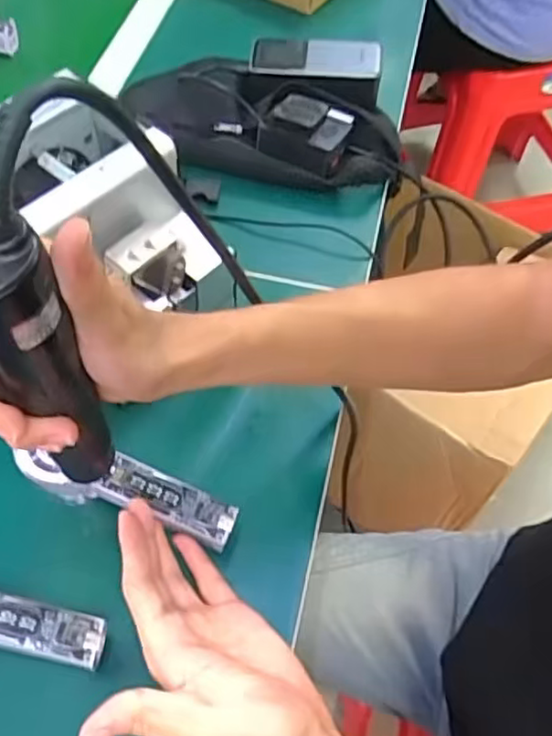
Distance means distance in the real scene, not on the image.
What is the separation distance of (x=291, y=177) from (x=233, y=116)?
0.312ft

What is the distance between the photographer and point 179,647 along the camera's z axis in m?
0.34

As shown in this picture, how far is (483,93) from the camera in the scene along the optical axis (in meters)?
1.23

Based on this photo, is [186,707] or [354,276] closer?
[186,707]

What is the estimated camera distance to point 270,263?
0.60m

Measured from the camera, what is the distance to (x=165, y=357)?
0.984ft

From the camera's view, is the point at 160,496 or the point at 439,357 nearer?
the point at 439,357

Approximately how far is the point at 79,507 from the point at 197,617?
4.64 inches

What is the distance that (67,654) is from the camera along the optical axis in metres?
0.37

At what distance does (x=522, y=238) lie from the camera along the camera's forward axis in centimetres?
115.7

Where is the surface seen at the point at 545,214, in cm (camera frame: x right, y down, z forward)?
(57.9, -33.4, 148.6)

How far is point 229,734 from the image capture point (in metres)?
0.31

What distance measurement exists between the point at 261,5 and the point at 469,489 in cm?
69.5

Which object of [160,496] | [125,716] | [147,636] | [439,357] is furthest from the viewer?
[160,496]

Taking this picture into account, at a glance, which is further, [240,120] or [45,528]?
[240,120]

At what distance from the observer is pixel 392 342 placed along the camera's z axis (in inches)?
14.14

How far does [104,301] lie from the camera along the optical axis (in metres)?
0.26

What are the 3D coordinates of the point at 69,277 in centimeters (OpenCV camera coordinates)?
(-7.3, -3.2, 22.8)

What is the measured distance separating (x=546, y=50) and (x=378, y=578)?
3.314 ft

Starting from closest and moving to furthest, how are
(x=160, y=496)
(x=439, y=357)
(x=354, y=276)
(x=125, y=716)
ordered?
(x=125, y=716) → (x=439, y=357) → (x=160, y=496) → (x=354, y=276)

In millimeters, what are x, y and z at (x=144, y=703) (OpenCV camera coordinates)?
(-62, 156, 311)

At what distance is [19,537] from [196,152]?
395 mm

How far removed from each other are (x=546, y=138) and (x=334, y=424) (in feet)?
4.45
